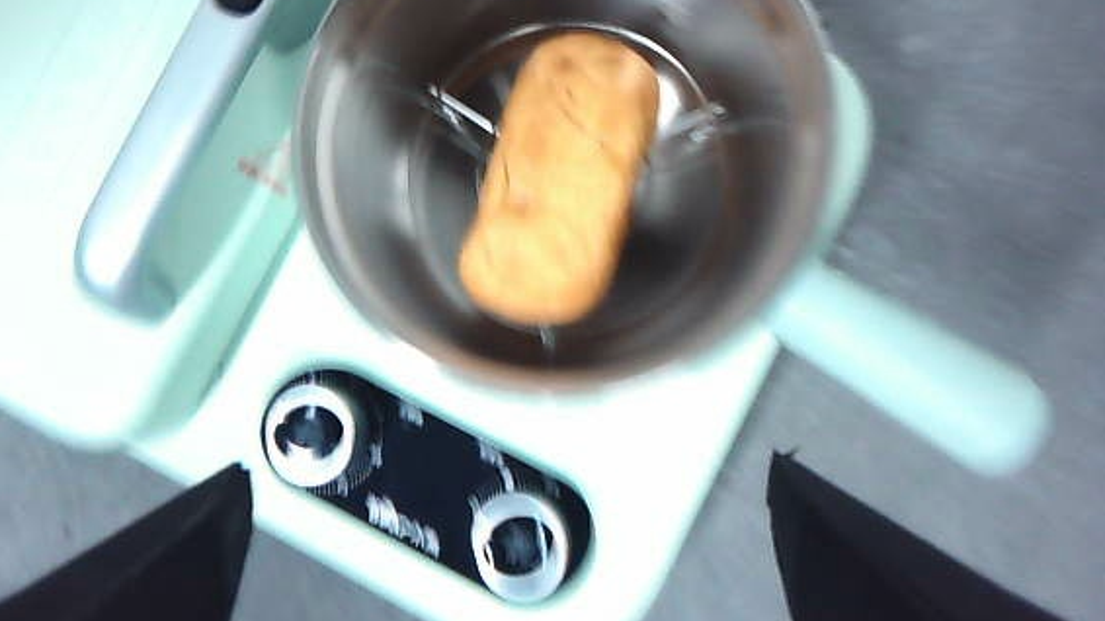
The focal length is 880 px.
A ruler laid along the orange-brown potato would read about 0.088 metres.
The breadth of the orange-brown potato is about 0.044 metres.
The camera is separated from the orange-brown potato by 0.250 metres.
